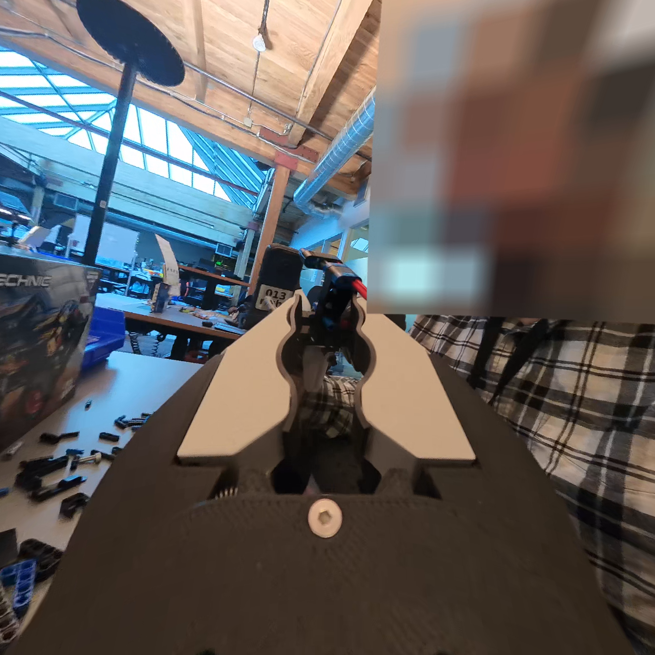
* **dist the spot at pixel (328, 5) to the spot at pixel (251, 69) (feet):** 4.2
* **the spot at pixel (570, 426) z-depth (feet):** 0.7
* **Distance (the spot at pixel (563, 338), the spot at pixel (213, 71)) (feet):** 15.6
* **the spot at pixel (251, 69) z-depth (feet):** 10.5
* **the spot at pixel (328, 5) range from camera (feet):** 7.6
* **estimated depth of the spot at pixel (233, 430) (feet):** 0.2
